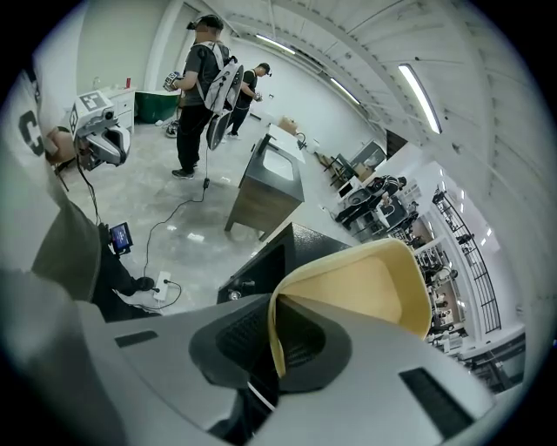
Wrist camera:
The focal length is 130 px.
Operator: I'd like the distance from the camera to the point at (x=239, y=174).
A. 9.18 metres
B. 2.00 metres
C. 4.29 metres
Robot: B.
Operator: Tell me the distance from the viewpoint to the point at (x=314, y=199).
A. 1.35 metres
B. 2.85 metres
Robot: B.
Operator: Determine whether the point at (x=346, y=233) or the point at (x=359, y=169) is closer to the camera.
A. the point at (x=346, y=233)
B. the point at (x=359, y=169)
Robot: A.
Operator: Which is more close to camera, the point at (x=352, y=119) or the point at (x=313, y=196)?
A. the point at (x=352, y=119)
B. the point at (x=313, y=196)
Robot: B.
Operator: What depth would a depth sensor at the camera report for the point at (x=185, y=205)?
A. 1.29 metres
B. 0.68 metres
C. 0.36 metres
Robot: A.
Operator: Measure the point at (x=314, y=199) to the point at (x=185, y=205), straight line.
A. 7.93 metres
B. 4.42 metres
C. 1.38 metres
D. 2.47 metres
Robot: D.
